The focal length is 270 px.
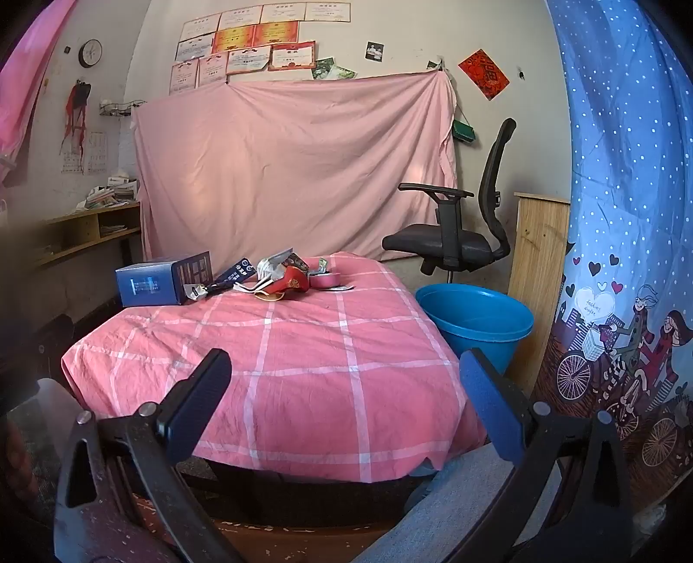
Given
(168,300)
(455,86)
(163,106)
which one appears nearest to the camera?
(168,300)

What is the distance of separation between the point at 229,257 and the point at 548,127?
245.4cm

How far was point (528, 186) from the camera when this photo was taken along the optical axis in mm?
1466

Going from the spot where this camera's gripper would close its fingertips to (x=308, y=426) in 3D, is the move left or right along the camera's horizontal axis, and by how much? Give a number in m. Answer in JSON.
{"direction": "left", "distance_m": 0.031}

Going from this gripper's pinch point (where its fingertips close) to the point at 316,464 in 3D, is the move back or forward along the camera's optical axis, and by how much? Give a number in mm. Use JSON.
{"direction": "forward", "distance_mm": 58}

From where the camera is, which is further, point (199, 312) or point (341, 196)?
point (341, 196)

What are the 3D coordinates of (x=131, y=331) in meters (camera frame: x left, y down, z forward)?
(0.312, 0.082, 0.296)

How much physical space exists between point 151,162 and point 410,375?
65.50 inches

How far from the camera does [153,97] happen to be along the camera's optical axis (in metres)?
1.077

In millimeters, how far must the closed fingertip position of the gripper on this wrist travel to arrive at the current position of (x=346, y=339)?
195

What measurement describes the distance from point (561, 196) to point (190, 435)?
240.4 cm

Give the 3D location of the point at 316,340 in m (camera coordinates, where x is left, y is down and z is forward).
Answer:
(0.031, 0.078, 0.318)

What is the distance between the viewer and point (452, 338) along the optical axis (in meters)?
0.409

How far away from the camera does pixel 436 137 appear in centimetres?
128.4

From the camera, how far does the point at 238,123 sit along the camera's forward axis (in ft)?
3.964

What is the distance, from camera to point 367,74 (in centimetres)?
120.3

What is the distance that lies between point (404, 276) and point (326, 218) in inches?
22.95

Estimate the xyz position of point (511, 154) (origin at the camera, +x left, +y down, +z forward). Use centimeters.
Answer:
(-114.6, -82.2, 139.5)

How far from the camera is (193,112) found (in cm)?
113.4

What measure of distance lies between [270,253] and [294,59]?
3.846ft

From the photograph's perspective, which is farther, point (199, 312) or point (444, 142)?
point (444, 142)

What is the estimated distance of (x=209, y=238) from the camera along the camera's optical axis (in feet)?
4.440

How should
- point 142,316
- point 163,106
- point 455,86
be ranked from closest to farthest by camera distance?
point 142,316
point 163,106
point 455,86

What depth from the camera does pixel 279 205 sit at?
1.370 metres

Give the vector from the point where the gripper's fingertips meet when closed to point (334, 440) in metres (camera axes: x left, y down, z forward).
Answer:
(0.008, 0.105, 0.069)

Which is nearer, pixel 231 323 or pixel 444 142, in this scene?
pixel 231 323

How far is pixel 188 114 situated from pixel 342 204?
1074 millimetres
